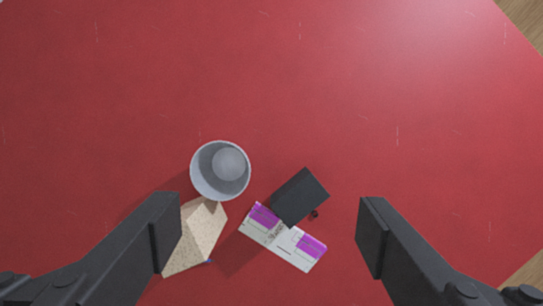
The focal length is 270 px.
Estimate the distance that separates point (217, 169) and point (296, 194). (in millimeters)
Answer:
124 mm
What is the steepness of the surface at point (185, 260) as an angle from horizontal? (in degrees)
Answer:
0°
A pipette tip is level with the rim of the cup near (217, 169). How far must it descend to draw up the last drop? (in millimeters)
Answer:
64 mm
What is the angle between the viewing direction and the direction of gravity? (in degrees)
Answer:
5°
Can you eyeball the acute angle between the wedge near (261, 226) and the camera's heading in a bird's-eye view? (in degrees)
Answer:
60°
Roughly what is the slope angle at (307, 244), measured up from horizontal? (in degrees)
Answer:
12°
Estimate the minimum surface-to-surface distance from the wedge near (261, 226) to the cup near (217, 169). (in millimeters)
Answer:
41 mm
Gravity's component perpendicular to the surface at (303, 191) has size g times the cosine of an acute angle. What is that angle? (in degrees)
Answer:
0°
